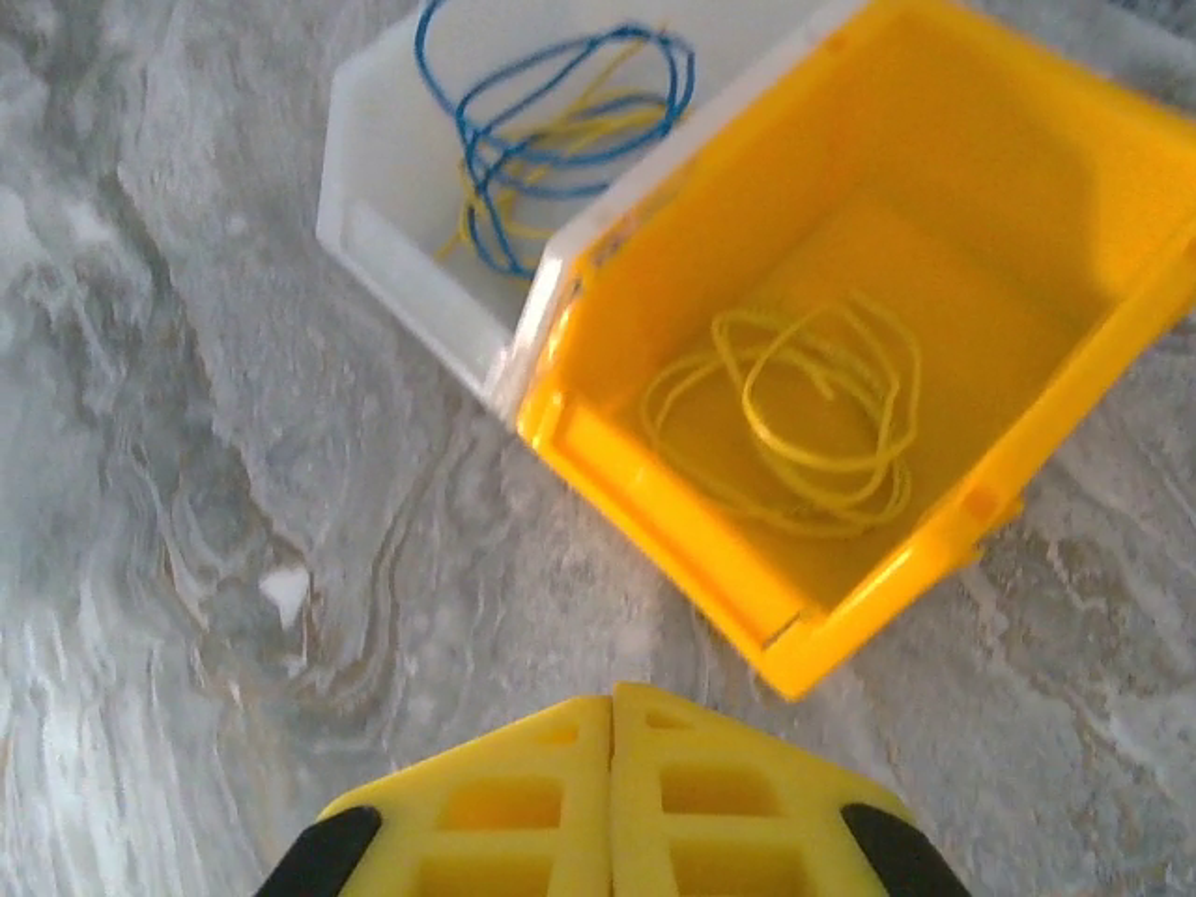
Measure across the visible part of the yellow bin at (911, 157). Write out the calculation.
Actual span ≈ 18.2 cm
Edges: (630, 533), (1086, 72)
Span in pixels = √((1086 - 630)² + (533 - 72)²) = 648 px
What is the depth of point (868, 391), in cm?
24.2
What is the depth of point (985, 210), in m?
0.247
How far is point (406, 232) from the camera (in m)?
0.289
